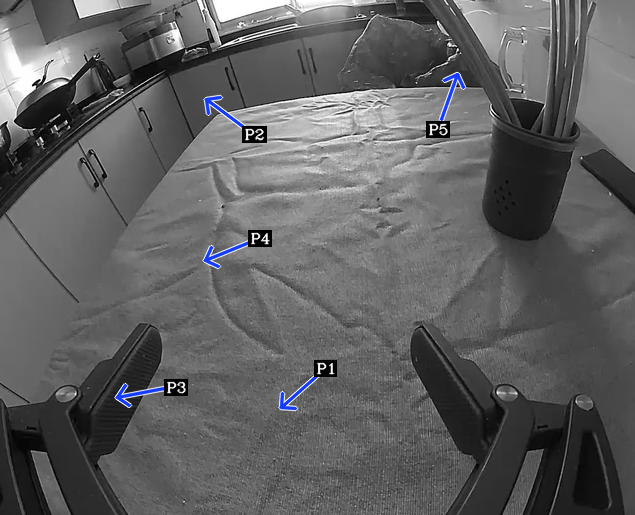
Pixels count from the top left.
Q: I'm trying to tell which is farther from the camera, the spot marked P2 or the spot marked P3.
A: The spot marked P2
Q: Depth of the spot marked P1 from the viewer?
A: ~17.7 cm
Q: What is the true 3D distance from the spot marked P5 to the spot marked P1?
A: ~67.0 cm
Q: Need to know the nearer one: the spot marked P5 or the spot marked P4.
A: The spot marked P4
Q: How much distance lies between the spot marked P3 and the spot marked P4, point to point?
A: ~21.7 cm
